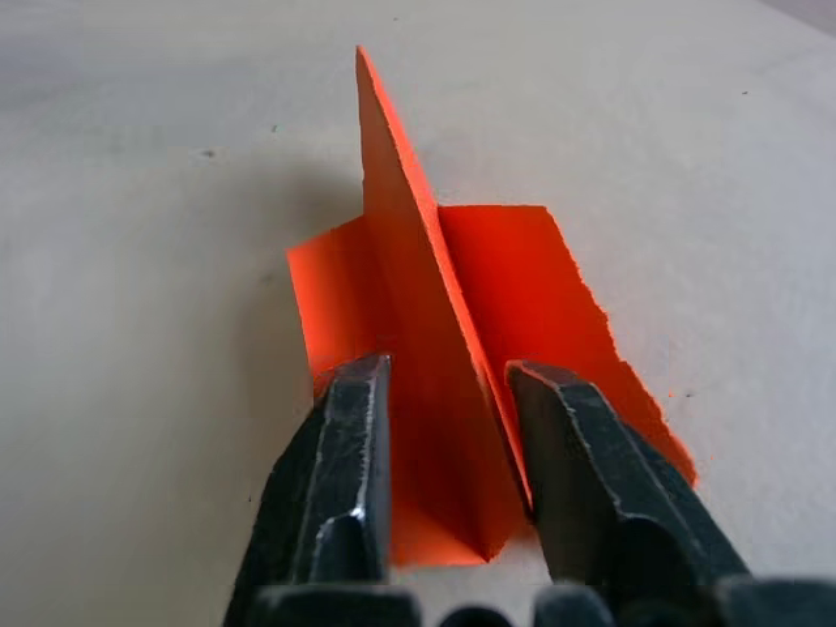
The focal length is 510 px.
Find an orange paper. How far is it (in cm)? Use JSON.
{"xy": [463, 316], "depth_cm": 10.3}
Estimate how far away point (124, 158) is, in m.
0.187
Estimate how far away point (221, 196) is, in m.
0.176
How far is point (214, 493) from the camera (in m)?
0.119
